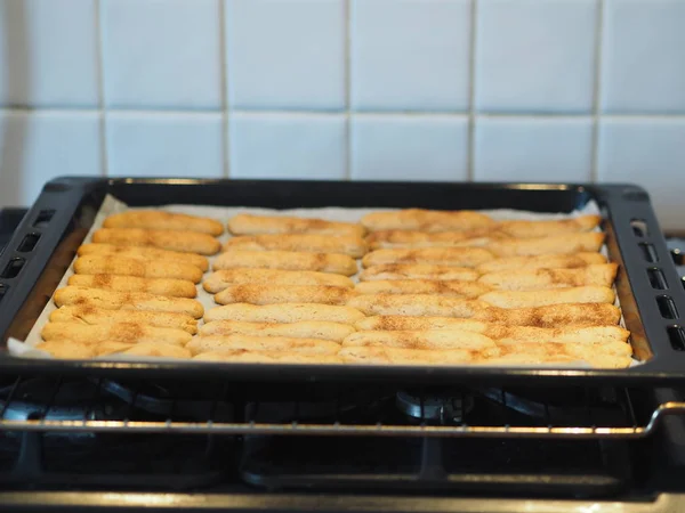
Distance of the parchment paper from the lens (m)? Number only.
0.969
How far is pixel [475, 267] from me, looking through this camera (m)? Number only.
0.918
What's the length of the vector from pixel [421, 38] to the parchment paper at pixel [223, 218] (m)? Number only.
0.179
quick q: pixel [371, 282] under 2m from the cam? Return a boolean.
true
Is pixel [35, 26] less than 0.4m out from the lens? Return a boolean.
false
